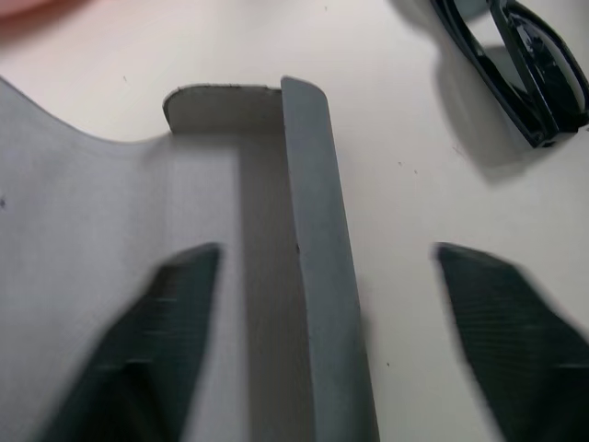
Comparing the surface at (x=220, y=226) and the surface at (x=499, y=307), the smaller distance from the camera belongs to the surface at (x=499, y=307).
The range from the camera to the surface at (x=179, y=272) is 3.1 inches.
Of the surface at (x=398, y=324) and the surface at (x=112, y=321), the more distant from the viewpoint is the surface at (x=398, y=324).
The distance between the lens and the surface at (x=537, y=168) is 5.2 inches.
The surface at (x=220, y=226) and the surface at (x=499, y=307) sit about 3.2 inches from each other.
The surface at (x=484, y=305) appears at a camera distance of 3.0 inches.
